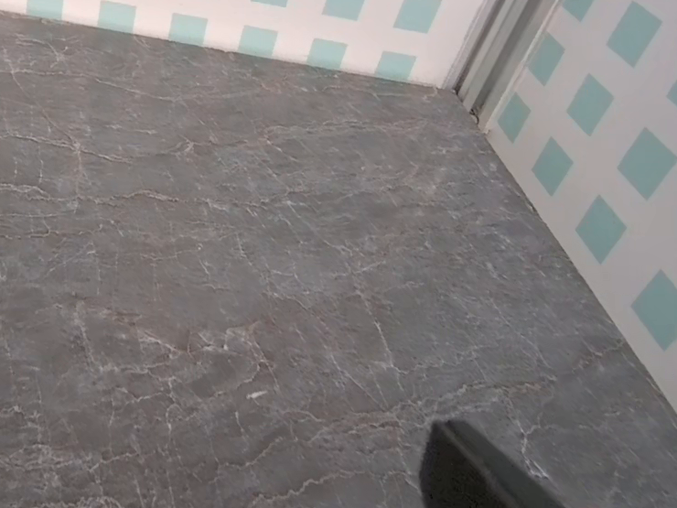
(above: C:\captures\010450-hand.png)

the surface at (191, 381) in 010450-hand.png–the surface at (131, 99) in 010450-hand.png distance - 19.9 cm
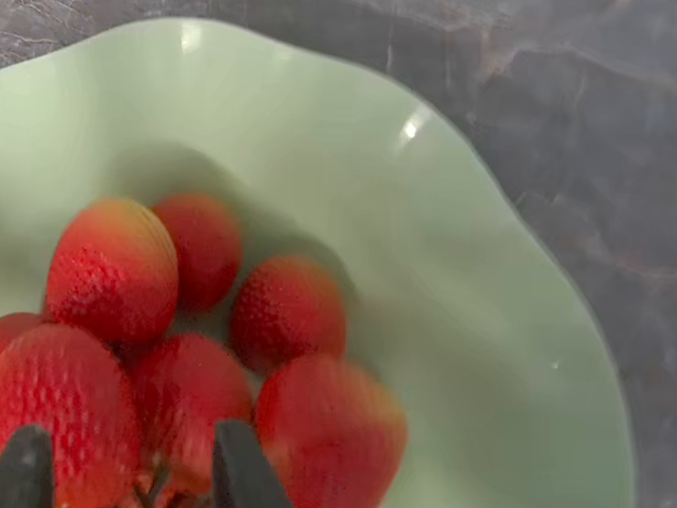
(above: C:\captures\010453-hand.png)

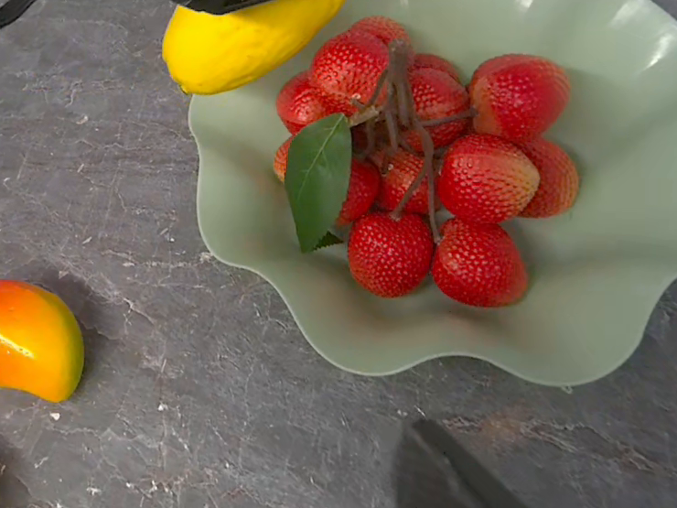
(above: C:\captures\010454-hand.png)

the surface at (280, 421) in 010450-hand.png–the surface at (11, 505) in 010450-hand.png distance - 10.8 cm
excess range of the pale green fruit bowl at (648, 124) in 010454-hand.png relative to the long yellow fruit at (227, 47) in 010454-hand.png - 7.3 cm
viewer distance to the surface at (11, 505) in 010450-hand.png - 19.9 cm
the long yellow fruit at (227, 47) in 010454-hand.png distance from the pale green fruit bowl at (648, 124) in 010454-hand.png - 19.1 cm
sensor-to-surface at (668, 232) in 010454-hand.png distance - 29.9 cm
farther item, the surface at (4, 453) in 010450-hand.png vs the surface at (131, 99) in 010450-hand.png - the surface at (131, 99) in 010450-hand.png
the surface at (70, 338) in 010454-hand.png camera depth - 30.5 cm
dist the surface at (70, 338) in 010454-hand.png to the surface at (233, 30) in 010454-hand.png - 16.9 cm
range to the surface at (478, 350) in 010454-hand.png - 26.0 cm
